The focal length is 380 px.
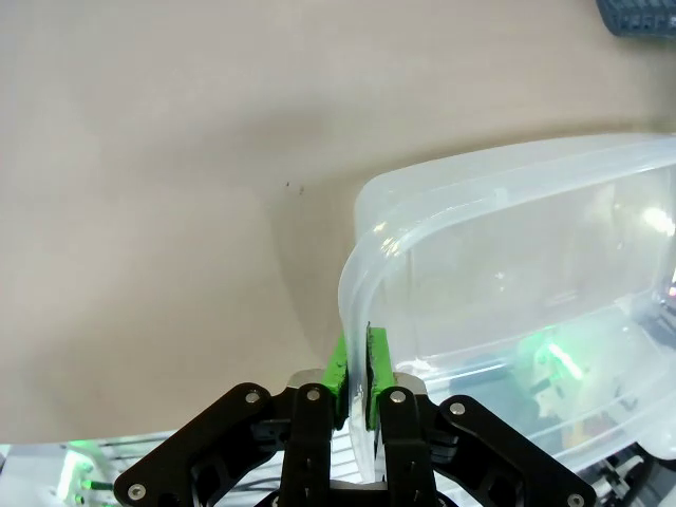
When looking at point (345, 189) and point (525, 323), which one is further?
point (525, 323)

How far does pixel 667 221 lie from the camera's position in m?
0.25

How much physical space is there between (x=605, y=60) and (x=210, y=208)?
0.974 feet

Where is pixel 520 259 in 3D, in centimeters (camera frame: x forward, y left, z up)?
(24.1, -12.4, 0.0)

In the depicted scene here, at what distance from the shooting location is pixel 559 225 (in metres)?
0.24

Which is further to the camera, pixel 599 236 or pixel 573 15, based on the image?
pixel 599 236

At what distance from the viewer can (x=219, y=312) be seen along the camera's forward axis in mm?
229

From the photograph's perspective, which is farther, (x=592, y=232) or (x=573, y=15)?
(x=592, y=232)

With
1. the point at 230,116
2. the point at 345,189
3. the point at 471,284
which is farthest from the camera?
the point at 471,284

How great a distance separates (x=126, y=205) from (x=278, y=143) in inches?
3.72

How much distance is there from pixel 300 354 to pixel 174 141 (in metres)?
0.15

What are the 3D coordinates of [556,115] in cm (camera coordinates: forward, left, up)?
(21.9, -14.8, 9.8)

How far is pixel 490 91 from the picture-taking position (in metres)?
0.21

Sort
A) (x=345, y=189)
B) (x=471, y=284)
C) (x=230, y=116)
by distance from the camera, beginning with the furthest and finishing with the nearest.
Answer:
(x=471, y=284)
(x=345, y=189)
(x=230, y=116)

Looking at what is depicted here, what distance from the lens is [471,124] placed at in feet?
0.70

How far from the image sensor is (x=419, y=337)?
9.71 inches

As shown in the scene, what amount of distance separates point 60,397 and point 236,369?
0.15 metres

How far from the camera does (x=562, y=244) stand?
0.797ft

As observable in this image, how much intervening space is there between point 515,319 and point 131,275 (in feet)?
0.87

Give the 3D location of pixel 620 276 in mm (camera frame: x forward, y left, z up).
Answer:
(265, -241, -15)

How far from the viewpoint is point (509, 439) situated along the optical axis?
8.9cm

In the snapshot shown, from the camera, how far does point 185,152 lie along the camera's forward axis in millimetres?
192

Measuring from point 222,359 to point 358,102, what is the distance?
182mm
